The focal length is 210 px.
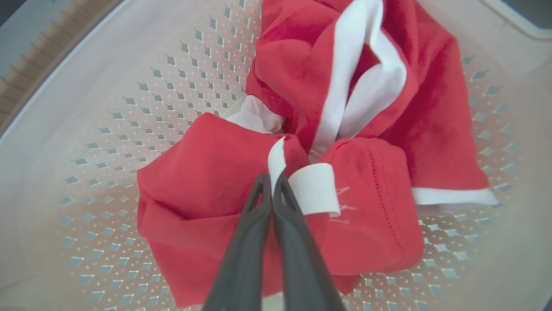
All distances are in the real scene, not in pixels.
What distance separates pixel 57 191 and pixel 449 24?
0.868 feet

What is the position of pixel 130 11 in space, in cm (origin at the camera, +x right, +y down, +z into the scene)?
(-7.8, -7.5, 11.0)

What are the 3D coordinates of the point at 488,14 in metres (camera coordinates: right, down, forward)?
(0.105, -0.067, 0.096)

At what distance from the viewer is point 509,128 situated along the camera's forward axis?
0.105 meters

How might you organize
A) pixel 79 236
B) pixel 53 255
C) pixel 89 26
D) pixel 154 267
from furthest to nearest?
pixel 154 267 → pixel 79 236 → pixel 53 255 → pixel 89 26

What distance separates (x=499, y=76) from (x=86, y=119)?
242 millimetres

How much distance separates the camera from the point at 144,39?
127 millimetres

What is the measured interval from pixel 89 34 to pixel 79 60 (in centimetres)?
1.5

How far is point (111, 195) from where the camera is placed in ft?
0.593

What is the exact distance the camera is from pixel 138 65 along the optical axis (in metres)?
0.136

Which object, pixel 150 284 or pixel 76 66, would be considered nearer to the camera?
pixel 76 66

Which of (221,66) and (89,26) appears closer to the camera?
(89,26)

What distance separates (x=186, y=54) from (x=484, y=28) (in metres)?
0.181

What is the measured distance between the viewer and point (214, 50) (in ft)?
0.554

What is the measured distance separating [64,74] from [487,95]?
0.751 ft

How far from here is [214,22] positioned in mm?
151

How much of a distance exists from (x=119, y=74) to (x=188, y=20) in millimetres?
56

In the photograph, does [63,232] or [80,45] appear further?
[63,232]

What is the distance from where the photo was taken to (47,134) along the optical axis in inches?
4.66

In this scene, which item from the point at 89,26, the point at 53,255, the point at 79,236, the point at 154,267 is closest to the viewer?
the point at 89,26

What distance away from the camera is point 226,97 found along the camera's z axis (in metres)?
0.212

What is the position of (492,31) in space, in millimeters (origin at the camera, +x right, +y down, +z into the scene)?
(109, -60, 98)

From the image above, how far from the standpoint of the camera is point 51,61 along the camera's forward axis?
98 mm
